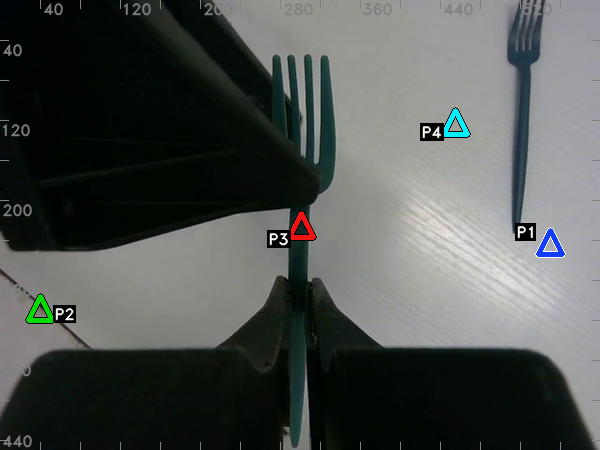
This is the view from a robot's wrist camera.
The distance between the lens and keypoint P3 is 0.133 metres.
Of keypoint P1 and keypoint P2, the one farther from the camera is keypoint P2.
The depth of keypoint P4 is 0.295 metres.
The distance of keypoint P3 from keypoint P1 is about 0.248 metres.
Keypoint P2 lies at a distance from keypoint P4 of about 0.446 metres.
